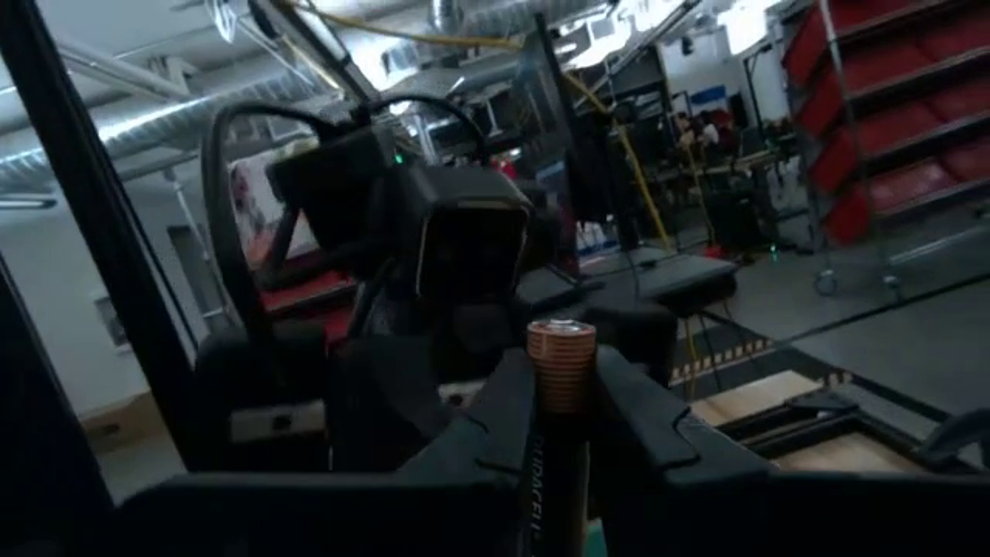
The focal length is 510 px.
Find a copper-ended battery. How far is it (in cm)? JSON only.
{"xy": [562, 339], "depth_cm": 9.5}
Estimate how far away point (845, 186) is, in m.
2.984
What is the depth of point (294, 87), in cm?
401.0
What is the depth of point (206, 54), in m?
3.800
